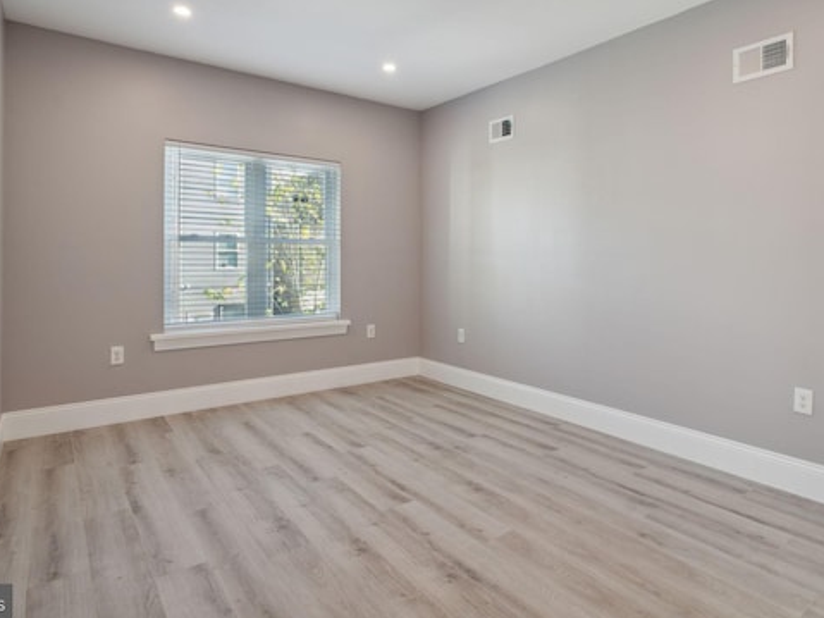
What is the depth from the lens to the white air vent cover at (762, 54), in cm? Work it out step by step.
Edges: (732, 66), (793, 49)
Real span across the line of sight ≈ 33.4 cm
Span in the image = √((793 - 732)² + (66 - 49)²) = 63 px
Focal length ≈ 520 px
Depth = focal length · real span / span in the image = 520 · 33.4 / 63 = 275.7 cm
